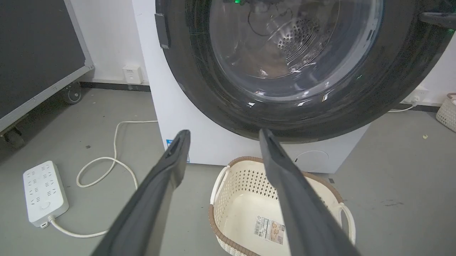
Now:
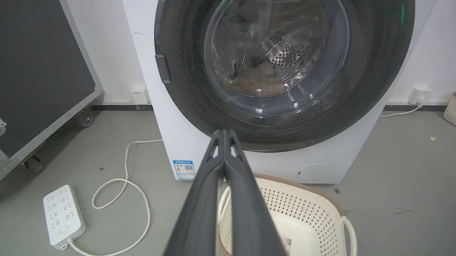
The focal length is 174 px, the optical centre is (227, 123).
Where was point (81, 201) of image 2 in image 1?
[65, 179]
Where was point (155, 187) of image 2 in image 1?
[145, 167]
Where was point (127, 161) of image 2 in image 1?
[116, 140]
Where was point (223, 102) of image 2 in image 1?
[225, 77]
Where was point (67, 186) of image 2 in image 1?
[50, 162]
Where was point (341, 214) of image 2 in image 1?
[339, 201]
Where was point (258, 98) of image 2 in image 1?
[262, 77]
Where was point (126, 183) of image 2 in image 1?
[114, 162]
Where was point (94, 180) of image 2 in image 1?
[79, 157]
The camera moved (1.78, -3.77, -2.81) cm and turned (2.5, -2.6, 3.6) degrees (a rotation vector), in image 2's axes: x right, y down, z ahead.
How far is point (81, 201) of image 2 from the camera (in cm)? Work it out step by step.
Same point in image 1: (65, 179)
Lens distortion: too large to triangulate
Depth by eye ~ 64.0 cm
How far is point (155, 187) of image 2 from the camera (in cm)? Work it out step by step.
Same point in image 1: (145, 167)
Lens distortion: small
With the camera's turn undone = (145, 167) rotated by (-2.5, 2.6, -3.6) degrees = (157, 179)
Parallax in y = 179 - 187 = -8 px, too small to triangulate
Depth by eye ~ 67.8 cm
